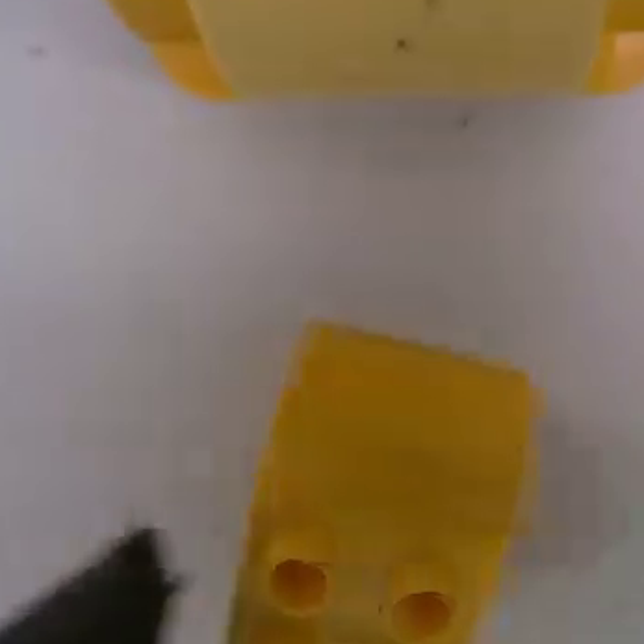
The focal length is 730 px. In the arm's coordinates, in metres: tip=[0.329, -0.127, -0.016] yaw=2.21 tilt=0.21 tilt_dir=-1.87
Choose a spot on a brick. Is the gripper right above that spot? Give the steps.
Brick: pixel (392, 485)
Spot straight below the gripper: (411, 568)
Error right in the picture ≈ -0.001 m
Error up in the picture ≈ 0.015 m
Picture right, in the arm's axes = (cos(yaw), sin(yaw)) = (cos(2.21), sin(2.21)) = (-0.597, 0.803)
Picture up, in the arm's axes = (-sin(yaw), cos(yaw)) = (-0.803, -0.597)
Move = error right × picture right + error up × picture up = -0.001 × (-0.597, 0.803) + 0.015 × (-0.803, -0.597) = (-0.011, -0.010) m
Target = tip + move = (0.329, -0.127) + (-0.011, -0.010) = (0.318, -0.137) m
Distance to move = √((-0.011)² + (-0.010)²) = 0.015 m
Lined up (within 0.02 m)? 0.015 < 0.02, so yes
